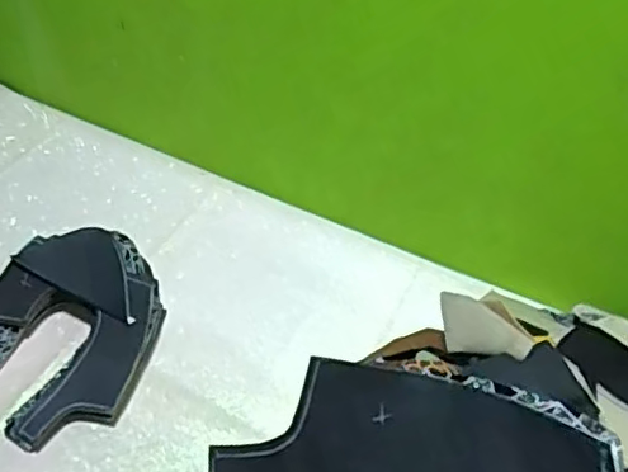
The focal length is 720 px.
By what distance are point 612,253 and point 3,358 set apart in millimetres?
575

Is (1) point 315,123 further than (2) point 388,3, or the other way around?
(1) point 315,123

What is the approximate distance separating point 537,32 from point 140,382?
0.47 meters

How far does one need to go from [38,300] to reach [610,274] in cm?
54.3

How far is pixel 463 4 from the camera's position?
65.6 centimetres

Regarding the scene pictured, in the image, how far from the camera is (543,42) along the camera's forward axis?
2.084 ft

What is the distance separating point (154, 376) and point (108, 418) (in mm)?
67

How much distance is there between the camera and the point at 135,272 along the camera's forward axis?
70.7 cm

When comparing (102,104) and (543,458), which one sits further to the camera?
(102,104)

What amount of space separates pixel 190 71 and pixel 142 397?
402 millimetres

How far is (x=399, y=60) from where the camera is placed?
73.5 cm

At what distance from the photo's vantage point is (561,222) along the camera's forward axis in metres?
0.72

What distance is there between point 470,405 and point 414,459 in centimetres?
3.3

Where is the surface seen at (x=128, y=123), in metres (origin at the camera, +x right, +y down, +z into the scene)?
(-0.252, -0.152, 0.939)

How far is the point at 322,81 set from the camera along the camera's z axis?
0.80 meters

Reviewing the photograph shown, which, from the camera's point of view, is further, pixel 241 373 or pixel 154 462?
pixel 241 373

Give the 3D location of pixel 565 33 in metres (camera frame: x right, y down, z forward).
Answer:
(0.206, -0.170, 0.621)

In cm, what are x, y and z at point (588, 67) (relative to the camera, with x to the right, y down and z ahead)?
(22.4, -14.1, 62.5)

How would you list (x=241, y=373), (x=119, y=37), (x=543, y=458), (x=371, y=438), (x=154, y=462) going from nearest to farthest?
(x=543, y=458) → (x=371, y=438) → (x=154, y=462) → (x=241, y=373) → (x=119, y=37)

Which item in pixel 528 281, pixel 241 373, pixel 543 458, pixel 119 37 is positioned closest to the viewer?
pixel 543 458

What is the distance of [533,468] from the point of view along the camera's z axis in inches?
11.62

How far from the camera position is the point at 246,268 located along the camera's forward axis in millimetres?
796

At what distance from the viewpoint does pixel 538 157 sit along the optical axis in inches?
27.57
